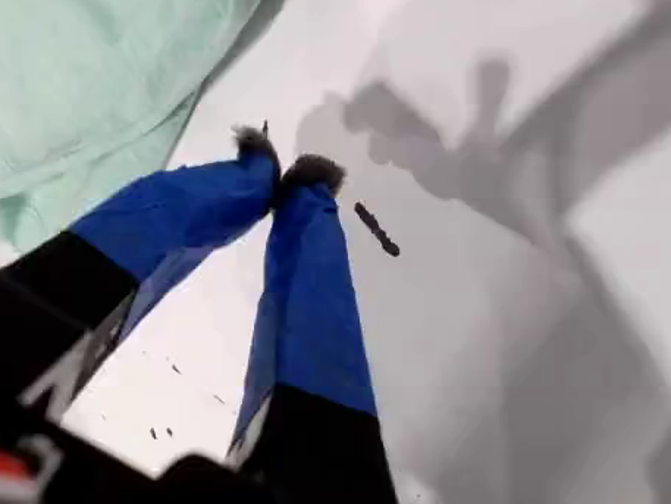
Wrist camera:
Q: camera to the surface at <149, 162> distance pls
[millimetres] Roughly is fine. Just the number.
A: 223
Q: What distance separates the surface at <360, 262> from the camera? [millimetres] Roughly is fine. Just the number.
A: 186
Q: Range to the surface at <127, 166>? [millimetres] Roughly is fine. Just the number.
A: 229
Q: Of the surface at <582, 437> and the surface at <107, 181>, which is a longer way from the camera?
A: surface at <107, 181>
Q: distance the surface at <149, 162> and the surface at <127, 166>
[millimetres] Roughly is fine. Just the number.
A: 11
